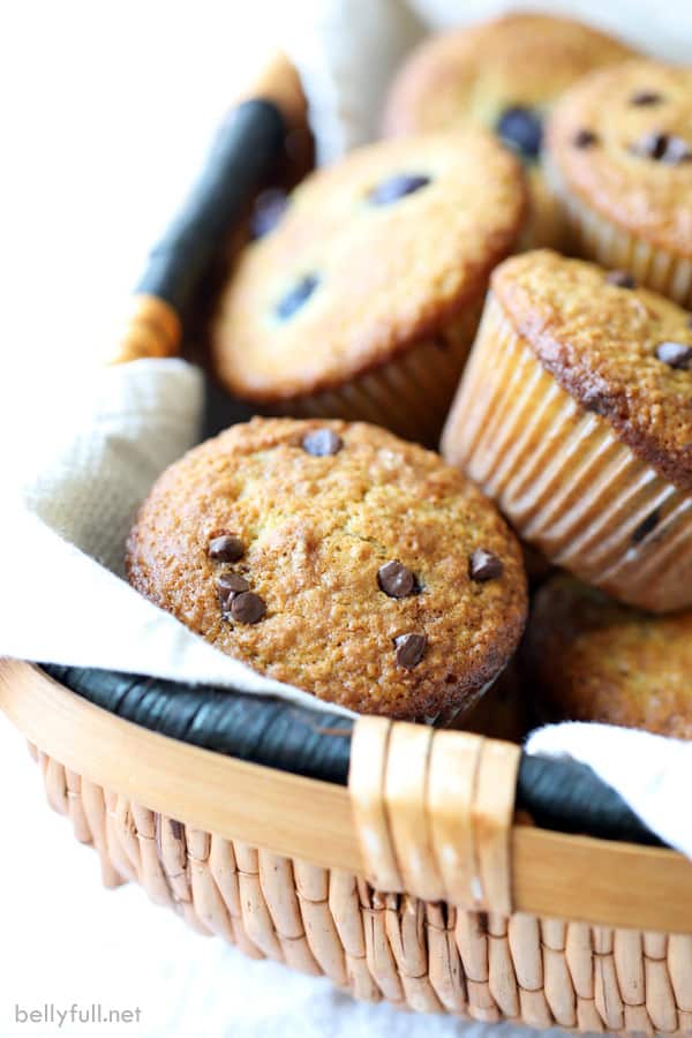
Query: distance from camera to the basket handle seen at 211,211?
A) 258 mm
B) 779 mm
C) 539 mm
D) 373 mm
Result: D) 373 mm
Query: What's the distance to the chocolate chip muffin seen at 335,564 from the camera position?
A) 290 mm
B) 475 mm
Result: A) 290 mm
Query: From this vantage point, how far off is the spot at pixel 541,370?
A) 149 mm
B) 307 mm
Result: B) 307 mm
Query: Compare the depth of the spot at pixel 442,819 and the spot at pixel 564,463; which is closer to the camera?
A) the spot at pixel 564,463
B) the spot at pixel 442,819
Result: B) the spot at pixel 442,819
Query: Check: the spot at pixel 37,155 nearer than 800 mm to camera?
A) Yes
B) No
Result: A) Yes
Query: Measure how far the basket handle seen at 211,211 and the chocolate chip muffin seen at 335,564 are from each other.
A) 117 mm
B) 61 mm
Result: A) 117 mm
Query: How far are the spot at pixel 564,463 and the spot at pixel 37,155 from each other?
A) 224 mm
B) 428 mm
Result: A) 224 mm
